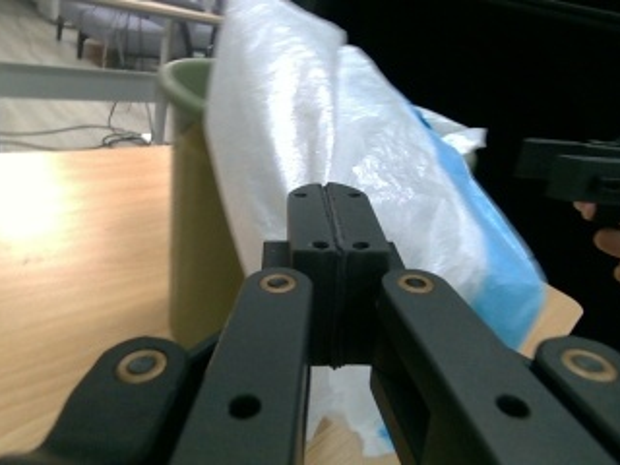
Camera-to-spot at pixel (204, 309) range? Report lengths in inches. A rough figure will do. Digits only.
11
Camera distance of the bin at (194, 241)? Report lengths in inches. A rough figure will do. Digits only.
10
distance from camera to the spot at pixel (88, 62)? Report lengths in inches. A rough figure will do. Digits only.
127
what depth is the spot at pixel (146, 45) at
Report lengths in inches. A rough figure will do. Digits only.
113
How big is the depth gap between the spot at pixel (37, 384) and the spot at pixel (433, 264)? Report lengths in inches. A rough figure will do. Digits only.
5
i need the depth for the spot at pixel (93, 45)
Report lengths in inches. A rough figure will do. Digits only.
132
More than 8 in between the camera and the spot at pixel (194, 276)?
yep
